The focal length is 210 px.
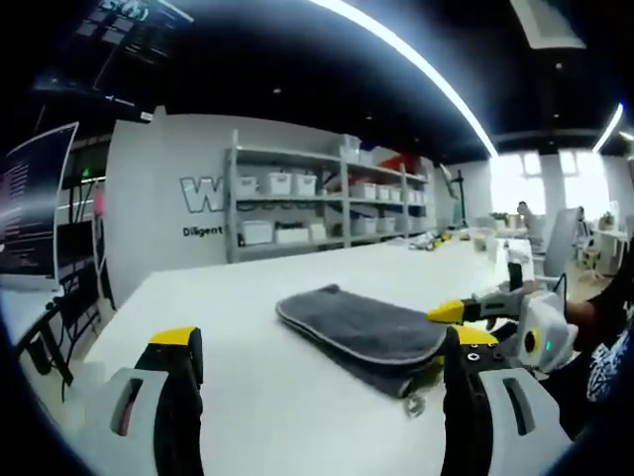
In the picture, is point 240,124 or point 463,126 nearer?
point 240,124

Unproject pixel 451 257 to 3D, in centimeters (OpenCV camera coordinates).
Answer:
(64.1, 9.7, 89.2)

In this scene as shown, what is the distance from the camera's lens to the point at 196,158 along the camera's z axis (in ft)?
7.370

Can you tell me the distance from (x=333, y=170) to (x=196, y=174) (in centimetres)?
205.8

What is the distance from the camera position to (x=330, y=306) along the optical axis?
1.344ft

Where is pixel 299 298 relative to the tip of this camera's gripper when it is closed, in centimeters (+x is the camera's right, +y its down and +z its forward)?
(-4.3, 8.4, 32.4)

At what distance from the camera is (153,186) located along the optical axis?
6.223ft

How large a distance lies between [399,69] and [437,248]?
2314 mm

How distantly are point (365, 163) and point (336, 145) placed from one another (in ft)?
1.734

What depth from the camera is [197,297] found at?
1.724 ft

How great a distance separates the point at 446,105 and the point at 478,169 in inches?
111.66

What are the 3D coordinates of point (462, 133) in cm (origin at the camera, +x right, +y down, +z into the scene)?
(300.6, -221.0, 333.2)

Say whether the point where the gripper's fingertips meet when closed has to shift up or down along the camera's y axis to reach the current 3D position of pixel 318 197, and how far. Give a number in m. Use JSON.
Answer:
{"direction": "up", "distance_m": 0.538}

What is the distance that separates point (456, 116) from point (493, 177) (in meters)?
2.420

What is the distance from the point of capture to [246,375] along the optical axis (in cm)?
22.7

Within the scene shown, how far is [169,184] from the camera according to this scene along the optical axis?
6.727 ft

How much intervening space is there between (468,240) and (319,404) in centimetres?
173.4

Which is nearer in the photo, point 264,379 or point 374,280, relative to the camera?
point 264,379

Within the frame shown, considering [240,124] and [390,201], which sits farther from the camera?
[390,201]

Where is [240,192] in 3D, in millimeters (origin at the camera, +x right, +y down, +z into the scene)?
(-887, -494, 2185)

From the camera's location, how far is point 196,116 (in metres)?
2.160

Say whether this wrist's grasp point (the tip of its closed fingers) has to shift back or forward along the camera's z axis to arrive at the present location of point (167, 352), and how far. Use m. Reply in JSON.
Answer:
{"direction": "back", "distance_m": 0.053}

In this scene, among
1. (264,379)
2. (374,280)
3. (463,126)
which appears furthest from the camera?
(463,126)

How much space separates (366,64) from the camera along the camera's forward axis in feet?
6.131

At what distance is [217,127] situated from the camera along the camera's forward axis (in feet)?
7.769

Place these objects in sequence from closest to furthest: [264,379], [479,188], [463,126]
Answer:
1. [264,379]
2. [463,126]
3. [479,188]

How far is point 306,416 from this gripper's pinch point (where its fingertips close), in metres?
0.141
